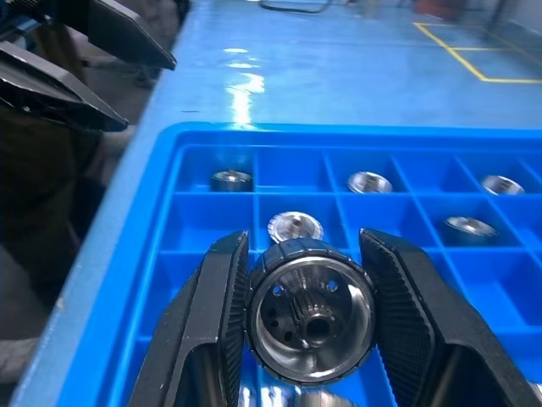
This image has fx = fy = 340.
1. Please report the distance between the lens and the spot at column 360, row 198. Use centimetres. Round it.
About 23 cm.
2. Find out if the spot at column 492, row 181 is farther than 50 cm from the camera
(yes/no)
No.
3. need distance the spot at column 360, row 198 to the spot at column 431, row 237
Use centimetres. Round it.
About 5 cm.
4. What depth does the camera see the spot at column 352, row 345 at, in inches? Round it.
About 3 in.
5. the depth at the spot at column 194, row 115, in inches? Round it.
About 15 in.
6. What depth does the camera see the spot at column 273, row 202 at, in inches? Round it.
About 9 in.
